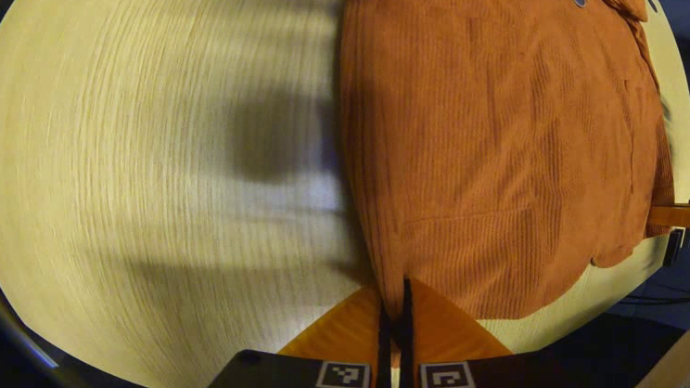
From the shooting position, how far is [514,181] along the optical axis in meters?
0.163

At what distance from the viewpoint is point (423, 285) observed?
0.135 meters

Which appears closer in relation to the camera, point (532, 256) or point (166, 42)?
point (166, 42)

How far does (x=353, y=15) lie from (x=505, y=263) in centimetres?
19.1

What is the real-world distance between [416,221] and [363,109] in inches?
2.71

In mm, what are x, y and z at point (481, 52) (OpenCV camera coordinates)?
(80, -97, 146)

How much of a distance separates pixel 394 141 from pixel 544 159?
0.117 metres

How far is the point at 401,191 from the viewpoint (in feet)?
0.472

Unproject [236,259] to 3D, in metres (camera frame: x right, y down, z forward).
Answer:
(-0.056, 0.038, 0.141)

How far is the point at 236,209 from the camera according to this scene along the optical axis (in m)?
0.137

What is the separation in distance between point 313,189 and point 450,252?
84 mm

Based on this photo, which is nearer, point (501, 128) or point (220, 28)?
point (220, 28)

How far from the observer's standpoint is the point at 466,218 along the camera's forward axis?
157 millimetres

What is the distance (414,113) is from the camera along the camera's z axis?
14.2cm

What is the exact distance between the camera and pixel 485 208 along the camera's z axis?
0.523ft

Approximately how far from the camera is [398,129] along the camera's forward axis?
14.0cm

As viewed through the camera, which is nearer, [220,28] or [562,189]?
[220,28]

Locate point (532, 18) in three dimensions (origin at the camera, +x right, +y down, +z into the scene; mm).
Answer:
(136, -150, 152)

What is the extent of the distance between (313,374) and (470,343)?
0.054 m

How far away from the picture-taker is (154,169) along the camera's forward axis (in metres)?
0.125

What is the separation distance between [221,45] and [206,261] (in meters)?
0.120
